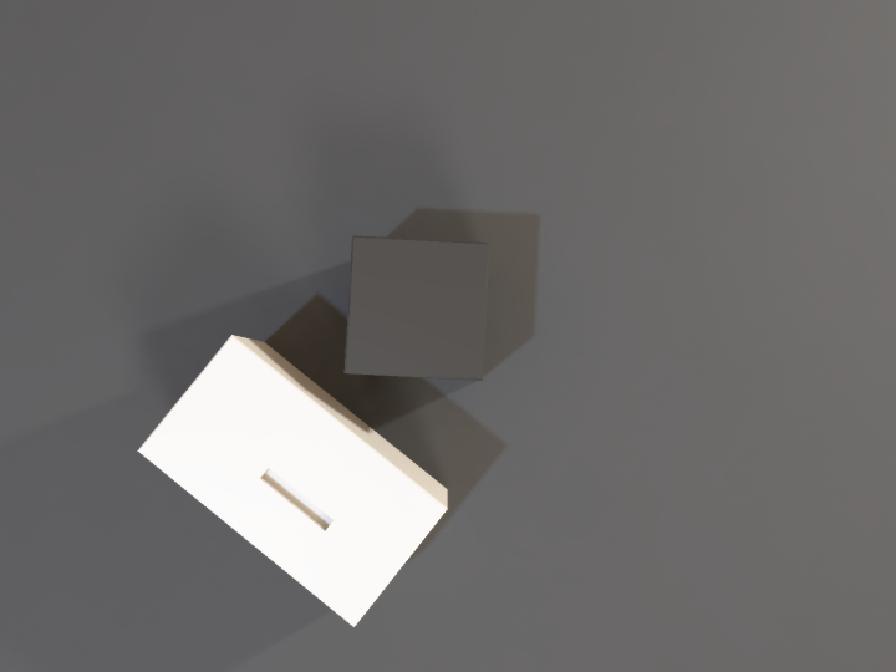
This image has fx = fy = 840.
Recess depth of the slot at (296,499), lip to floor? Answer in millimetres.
3

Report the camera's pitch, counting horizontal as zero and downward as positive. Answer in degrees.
87

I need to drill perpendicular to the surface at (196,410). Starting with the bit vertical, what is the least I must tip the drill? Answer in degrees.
0

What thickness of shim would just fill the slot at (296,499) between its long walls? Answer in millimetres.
4

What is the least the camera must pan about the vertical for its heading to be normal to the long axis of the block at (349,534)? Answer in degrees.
39

